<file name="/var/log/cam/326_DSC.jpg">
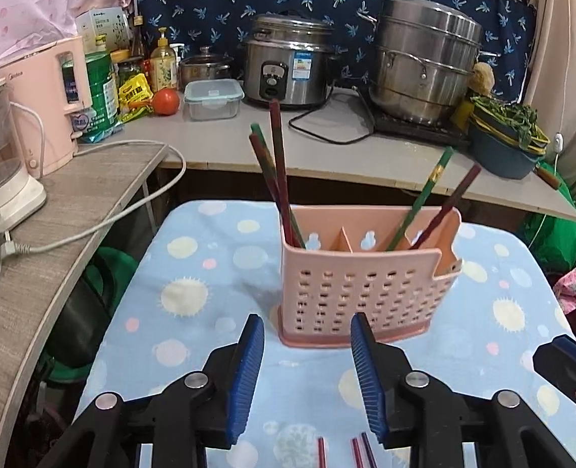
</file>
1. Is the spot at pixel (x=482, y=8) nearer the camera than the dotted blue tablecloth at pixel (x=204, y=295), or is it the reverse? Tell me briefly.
The dotted blue tablecloth at pixel (x=204, y=295), I think.
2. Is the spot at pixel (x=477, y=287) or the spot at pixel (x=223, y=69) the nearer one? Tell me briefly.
The spot at pixel (x=477, y=287) is closer.
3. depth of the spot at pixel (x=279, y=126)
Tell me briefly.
About 21.8 cm.
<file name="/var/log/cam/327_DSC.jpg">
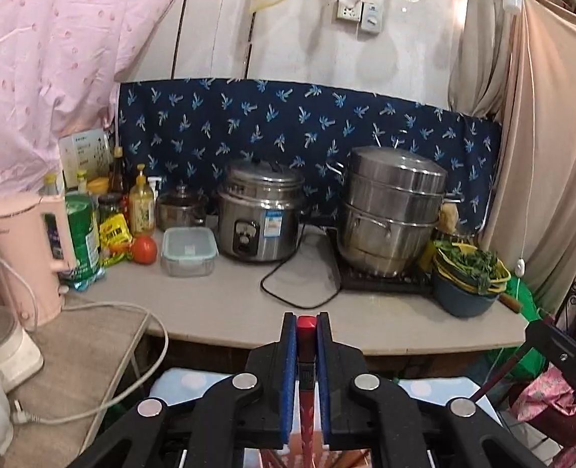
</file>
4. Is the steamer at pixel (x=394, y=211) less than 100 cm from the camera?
yes
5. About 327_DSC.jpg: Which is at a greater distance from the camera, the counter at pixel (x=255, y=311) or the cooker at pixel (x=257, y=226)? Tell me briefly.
The cooker is farther.
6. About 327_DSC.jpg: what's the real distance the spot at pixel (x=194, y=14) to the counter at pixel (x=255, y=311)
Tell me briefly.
Close to 108.3 cm.
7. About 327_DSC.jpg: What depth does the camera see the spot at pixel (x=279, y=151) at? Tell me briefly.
About 104.7 cm.
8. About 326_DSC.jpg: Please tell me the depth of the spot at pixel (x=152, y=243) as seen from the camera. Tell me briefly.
45.3 cm or so.
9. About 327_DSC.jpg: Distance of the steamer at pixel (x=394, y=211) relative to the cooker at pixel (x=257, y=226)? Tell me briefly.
About 35.6 cm, straight-line.
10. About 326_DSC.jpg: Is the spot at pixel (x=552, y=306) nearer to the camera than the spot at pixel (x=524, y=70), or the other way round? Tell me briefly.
The spot at pixel (x=552, y=306), I think.
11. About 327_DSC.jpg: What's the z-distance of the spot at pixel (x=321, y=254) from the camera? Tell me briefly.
The camera is 101.1 cm from the spot at pixel (x=321, y=254).
